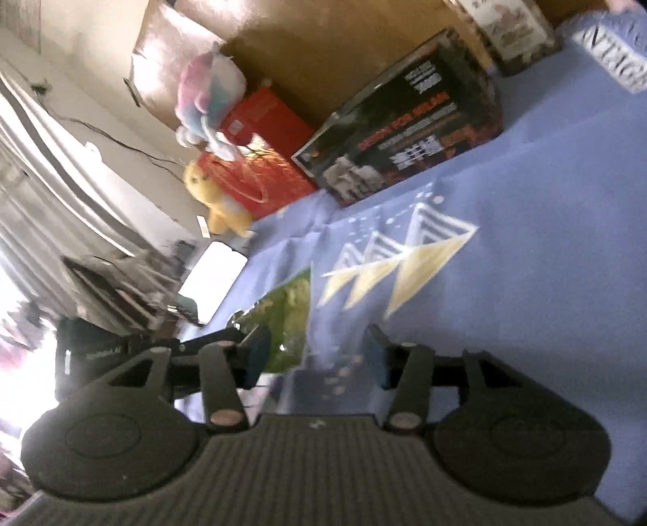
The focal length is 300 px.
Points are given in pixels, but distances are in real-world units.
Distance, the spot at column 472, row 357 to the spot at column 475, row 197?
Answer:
0.123m
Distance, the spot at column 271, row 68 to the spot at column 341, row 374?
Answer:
0.494m
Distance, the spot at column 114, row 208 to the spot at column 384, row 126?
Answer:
1.021m
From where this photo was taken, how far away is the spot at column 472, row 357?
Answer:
0.078m
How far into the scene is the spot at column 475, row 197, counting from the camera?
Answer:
0.166m
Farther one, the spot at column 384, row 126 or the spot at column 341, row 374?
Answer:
the spot at column 384, row 126
